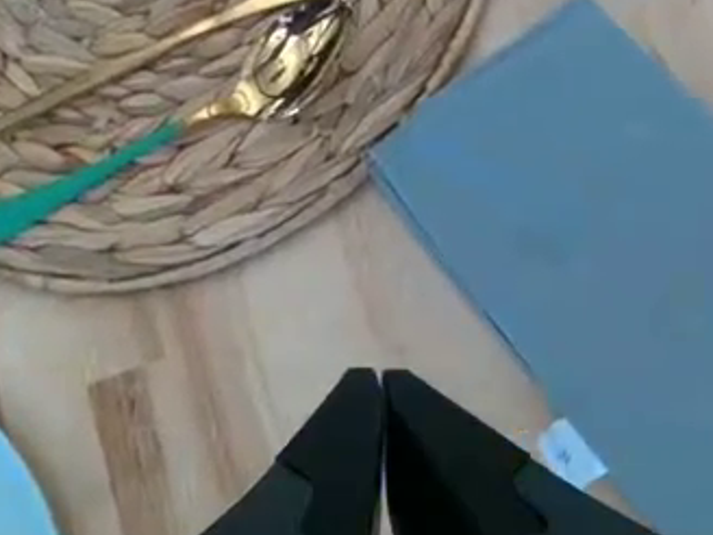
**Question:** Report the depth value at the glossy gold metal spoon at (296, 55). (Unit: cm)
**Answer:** 31.5 centimeters

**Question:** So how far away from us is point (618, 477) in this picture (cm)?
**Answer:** 26.3 centimeters

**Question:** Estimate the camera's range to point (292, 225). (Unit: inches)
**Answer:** 12.0 inches

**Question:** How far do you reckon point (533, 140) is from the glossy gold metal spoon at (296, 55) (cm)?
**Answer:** 10.9 centimeters

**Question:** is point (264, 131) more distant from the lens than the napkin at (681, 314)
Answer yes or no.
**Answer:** Yes

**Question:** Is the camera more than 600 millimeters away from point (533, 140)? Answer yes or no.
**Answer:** No

